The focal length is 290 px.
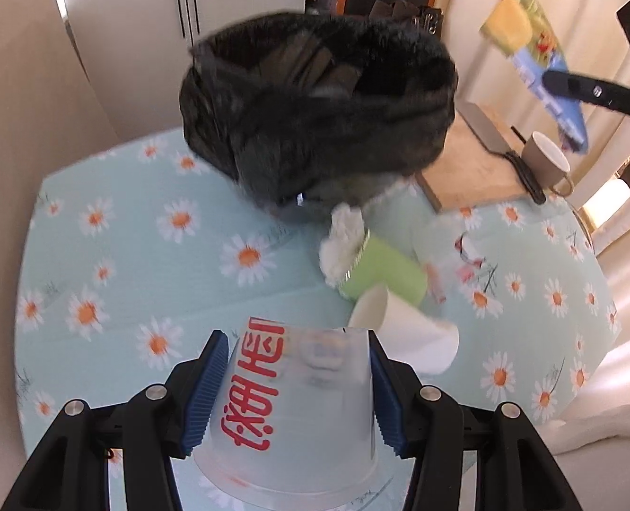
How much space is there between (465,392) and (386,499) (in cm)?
13.9

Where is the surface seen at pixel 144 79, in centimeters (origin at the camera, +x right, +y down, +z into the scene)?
(-73.8, -79.8, 95.7)

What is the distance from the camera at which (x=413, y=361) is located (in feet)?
0.78

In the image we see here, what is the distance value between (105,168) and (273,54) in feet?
0.98

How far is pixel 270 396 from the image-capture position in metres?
0.09

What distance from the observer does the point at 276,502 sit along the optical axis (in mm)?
68

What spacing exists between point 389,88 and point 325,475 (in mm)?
374

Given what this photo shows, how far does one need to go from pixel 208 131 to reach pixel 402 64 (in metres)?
0.23

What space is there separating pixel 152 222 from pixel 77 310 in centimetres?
14.3

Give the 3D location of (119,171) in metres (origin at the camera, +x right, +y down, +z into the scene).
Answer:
(-0.284, -0.127, 0.347)

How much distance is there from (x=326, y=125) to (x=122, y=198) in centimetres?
30.4

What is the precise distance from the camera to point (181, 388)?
7.4cm

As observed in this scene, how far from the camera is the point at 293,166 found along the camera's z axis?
0.689 ft

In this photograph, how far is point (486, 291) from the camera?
1.052ft

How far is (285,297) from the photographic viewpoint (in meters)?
0.29

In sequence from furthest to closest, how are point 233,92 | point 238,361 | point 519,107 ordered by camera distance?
point 519,107 > point 233,92 > point 238,361

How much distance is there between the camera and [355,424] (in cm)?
8.3

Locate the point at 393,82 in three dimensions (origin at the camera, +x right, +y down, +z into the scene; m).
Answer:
(0.099, -0.210, 0.301)

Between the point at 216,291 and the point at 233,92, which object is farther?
the point at 216,291

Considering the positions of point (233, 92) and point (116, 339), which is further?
point (116, 339)

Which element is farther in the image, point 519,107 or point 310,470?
point 519,107

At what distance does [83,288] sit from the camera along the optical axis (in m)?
0.26

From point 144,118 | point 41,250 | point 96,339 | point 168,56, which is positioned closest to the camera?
point 96,339
